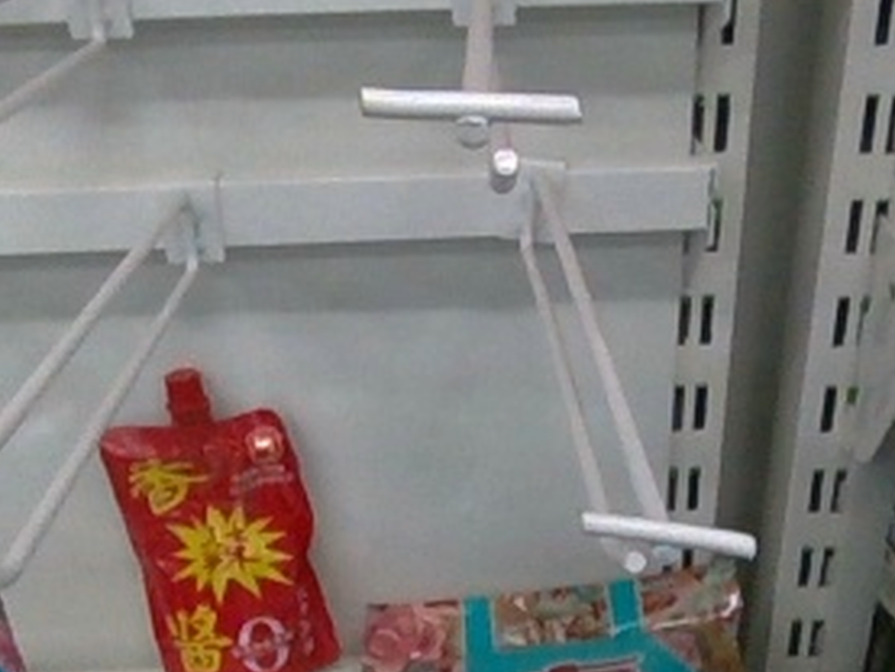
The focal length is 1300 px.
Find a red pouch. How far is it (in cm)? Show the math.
Pixel: (214, 505)
Opposite edges: (141, 556), (308, 507)
Apparent span = √((308 − 141)² + (556 − 507)²) = 174 px
Actual span ≈ 8.8 cm
Depth = focal length × actual span ÷ apparent span = 1300 × 8.8 ÷ 174 = 65.7 cm
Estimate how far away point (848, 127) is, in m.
0.586
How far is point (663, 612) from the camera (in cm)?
68.8
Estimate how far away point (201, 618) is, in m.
0.660
